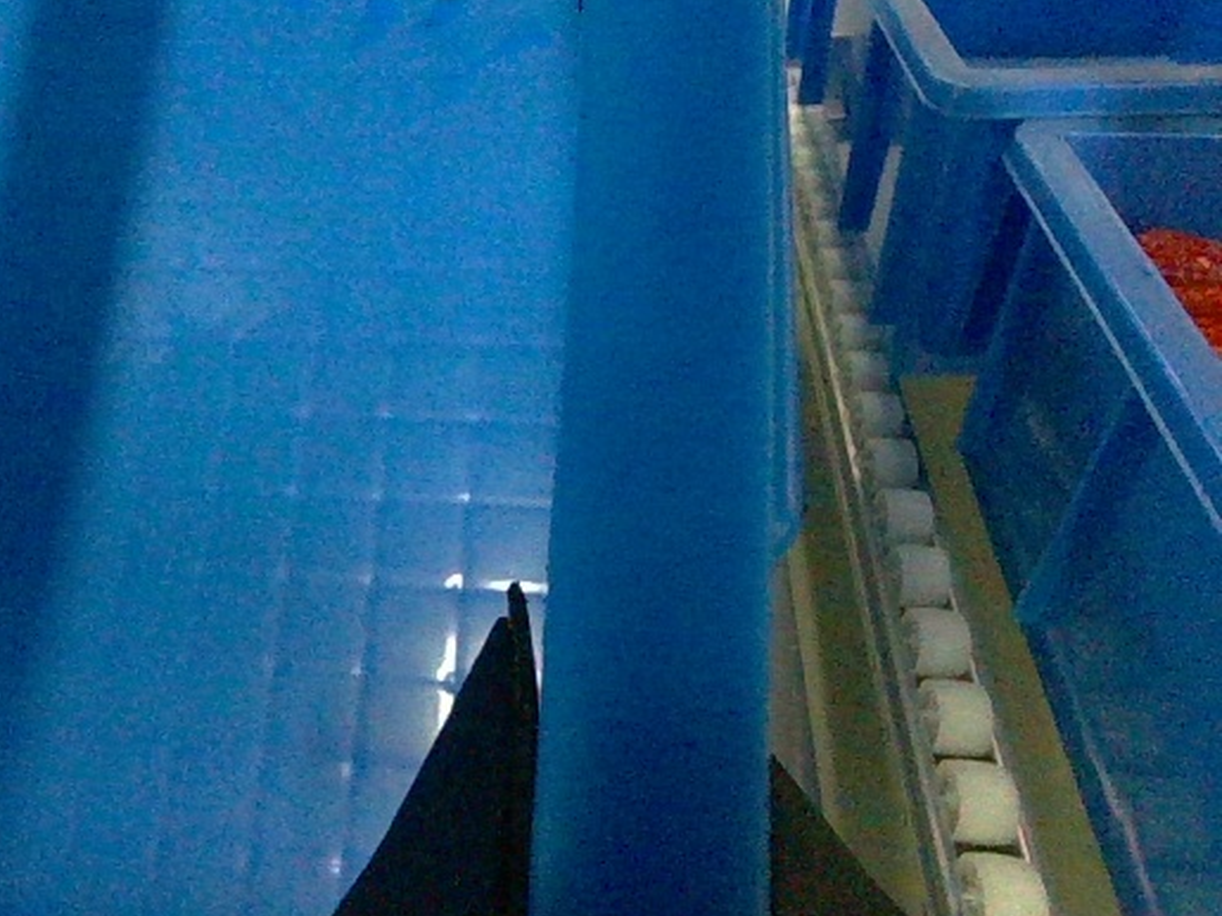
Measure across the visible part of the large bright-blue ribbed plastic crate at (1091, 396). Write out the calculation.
True size ≈ 26.3 cm
Edge pixels: (1091, 126), (1091, 805)
Size in pixels = 805 - 126 = 679 px
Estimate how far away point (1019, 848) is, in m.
0.35
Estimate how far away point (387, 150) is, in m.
0.28
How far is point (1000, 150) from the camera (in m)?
0.40
